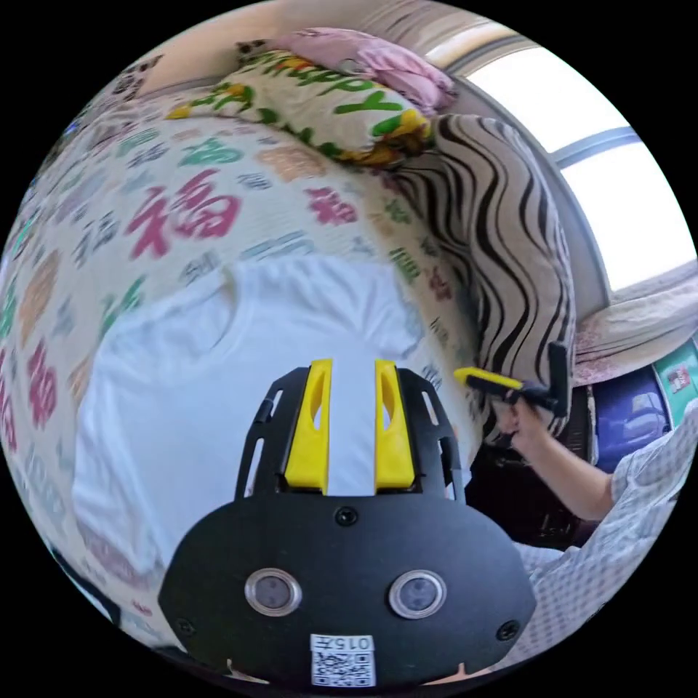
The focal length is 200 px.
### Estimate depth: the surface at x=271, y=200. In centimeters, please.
29.9 cm

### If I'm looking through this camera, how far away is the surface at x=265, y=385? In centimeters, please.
24.8 cm

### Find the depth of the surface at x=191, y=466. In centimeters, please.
18.0 cm

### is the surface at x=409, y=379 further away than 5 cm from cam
Yes

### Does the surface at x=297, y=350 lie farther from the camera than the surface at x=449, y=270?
No

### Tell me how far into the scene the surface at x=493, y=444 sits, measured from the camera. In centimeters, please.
51.4 cm

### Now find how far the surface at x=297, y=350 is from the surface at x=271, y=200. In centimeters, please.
29.6 cm

